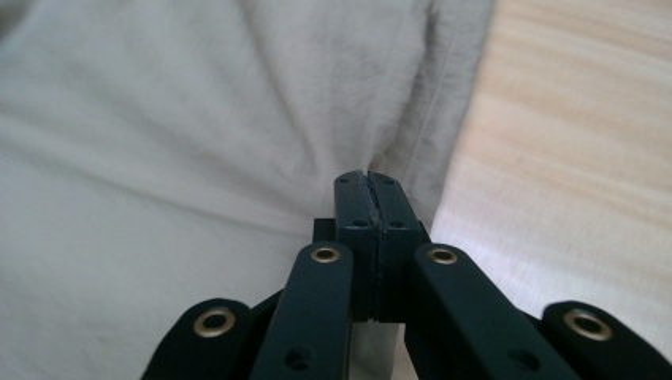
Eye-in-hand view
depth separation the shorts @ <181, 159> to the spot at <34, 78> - 33 mm.
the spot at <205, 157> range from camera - 127 mm.
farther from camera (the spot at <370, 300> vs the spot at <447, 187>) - The spot at <447, 187>.
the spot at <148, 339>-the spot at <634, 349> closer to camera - The spot at <634, 349>.
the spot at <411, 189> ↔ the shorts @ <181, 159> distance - 84 mm.
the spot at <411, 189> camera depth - 113 mm.
